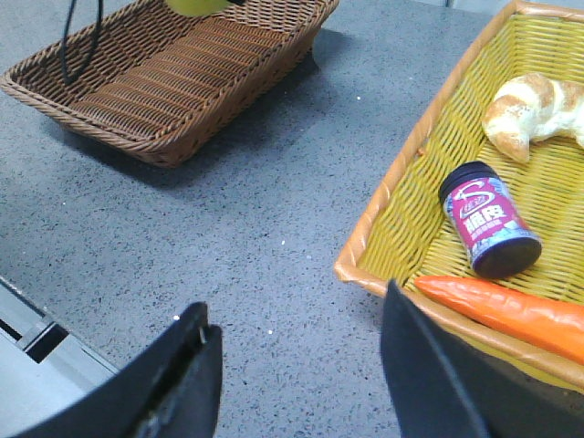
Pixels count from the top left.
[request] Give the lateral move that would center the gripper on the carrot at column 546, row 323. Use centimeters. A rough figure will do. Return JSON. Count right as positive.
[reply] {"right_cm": 15}
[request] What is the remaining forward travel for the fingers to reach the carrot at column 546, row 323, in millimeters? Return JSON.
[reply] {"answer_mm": 137}
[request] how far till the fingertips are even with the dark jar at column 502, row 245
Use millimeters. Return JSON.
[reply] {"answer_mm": 177}
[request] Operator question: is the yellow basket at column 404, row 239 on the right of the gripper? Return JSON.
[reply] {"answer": true}
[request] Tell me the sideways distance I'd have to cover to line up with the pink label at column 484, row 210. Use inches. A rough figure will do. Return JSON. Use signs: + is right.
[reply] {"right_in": 5}
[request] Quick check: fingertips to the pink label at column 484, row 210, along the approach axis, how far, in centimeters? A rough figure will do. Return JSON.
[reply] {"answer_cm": 20}
